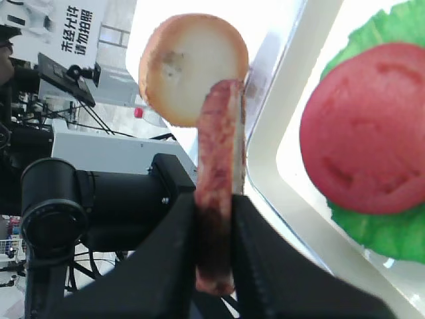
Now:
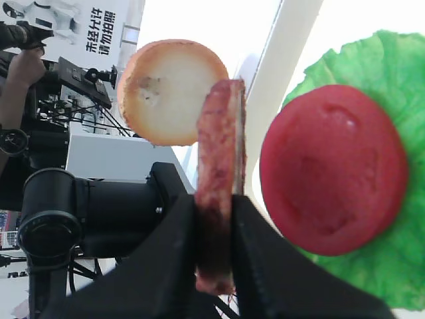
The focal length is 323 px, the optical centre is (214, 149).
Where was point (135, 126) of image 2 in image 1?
[156, 104]
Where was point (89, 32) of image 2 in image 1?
[64, 31]
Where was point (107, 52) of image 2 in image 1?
[84, 52]
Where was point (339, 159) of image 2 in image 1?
[397, 117]
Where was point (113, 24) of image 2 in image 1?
[90, 24]
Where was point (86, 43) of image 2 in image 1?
[61, 42]
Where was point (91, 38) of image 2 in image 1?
[66, 37]
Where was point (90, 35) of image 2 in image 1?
[66, 34]
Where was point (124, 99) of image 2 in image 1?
[147, 74]
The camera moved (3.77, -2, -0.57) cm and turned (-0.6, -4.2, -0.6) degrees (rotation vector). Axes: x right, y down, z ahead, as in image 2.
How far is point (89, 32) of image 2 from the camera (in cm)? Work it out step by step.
In image 1: (64, 31)
Lens distortion: small
With the camera's turn undone = (64, 31) rotated by (0.6, 4.2, 0.6) degrees = (93, 29)
Parallax in x = 93 − 89 = 4 px, too small to triangulate
Depth by eye ≈ 269.6 cm
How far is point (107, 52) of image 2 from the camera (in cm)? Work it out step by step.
In image 1: (84, 52)
Lens distortion: small
With the camera's turn undone = (84, 52) rotated by (0.6, 4.2, 0.6) degrees = (111, 50)
Parallax in x = 111 − 107 = 4 px, too small to triangulate
Depth by eye ≈ 281.2 cm
